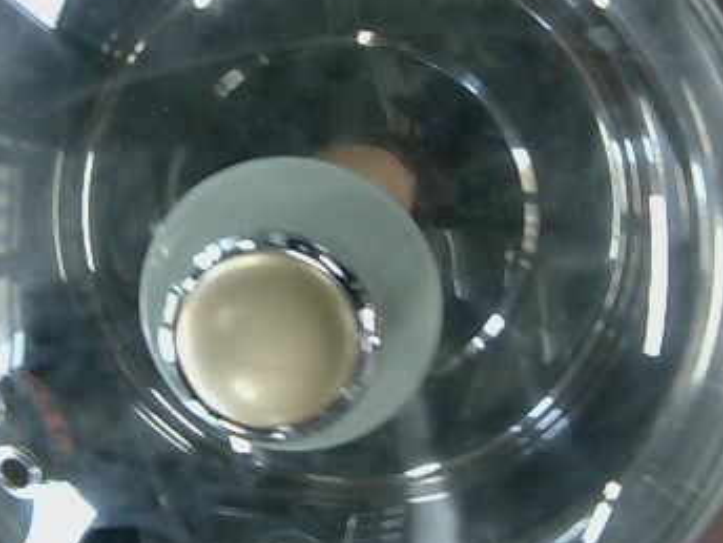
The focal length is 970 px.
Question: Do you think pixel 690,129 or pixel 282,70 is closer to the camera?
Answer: That would be pixel 690,129.

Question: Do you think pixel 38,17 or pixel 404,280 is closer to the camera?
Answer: That would be pixel 404,280.

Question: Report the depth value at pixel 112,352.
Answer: Roughly 32.3 cm from the viewpoint.

